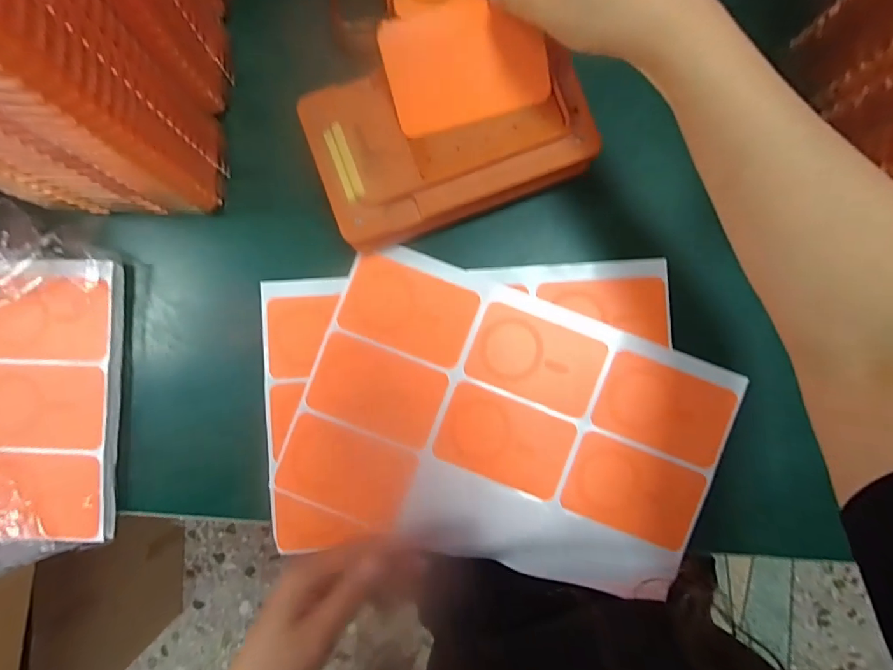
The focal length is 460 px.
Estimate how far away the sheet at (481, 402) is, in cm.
38.6
